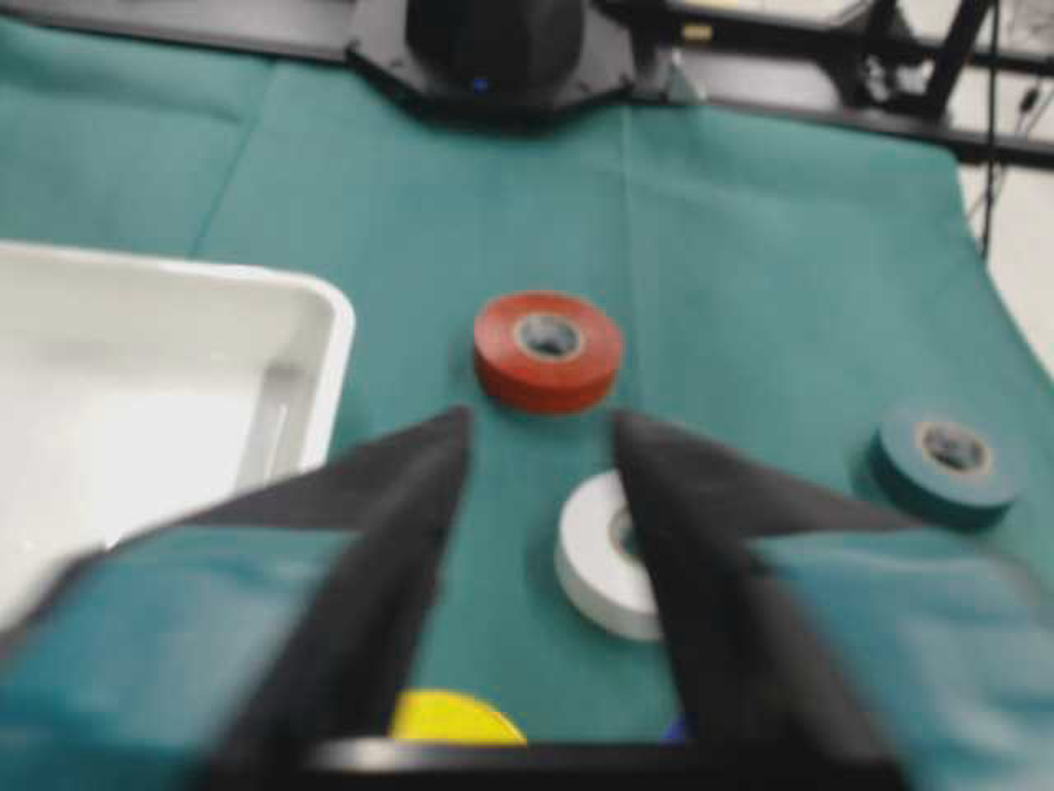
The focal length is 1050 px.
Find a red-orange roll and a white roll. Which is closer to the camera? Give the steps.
Red-orange roll: at (547, 346), depth ≈ 51.9 cm
White roll: at (605, 580), depth ≈ 40.8 cm
Compare the depths: 40.8 < 51.9
Closer: white roll
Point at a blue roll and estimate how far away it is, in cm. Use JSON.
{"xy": [946, 468], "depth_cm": 48.0}
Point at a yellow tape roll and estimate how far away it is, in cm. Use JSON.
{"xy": [430, 716], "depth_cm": 35.6}
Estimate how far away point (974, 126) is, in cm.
80.7
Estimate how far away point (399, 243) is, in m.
0.593
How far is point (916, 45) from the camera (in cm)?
85.3
